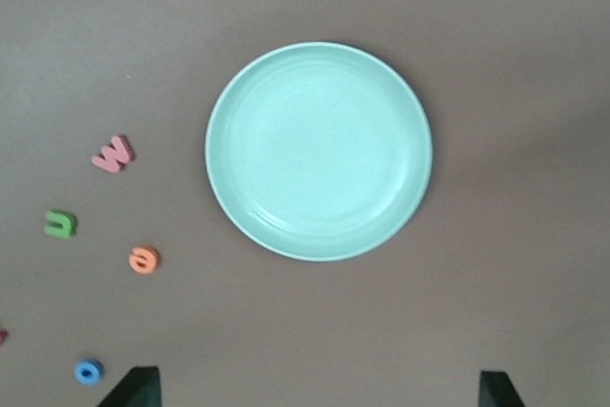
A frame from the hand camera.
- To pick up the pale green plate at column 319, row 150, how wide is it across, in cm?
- 20.1 centimetres
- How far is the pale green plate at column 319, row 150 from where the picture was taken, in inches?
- 19.7 inches
